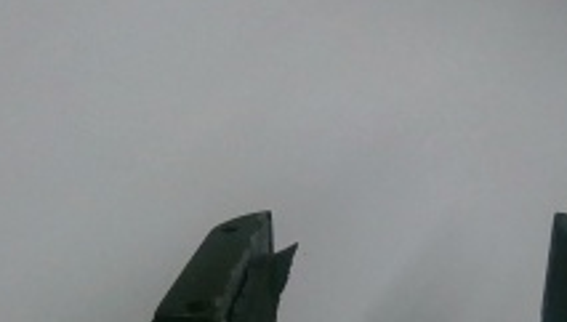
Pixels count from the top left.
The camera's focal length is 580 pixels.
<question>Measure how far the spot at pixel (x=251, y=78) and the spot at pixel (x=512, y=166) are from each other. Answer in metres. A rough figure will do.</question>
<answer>I get 0.10 m.</answer>
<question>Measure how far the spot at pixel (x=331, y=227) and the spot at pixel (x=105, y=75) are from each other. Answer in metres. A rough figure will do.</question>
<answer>I get 0.10 m.</answer>
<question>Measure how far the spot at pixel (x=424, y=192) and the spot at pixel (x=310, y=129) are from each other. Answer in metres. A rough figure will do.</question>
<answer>I get 0.05 m.</answer>
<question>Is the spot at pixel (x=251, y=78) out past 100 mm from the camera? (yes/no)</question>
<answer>Yes.</answer>
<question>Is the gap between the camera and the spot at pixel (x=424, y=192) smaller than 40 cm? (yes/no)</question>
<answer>Yes.</answer>
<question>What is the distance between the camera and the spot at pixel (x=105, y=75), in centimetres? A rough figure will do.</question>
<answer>I'd say 22 cm.</answer>
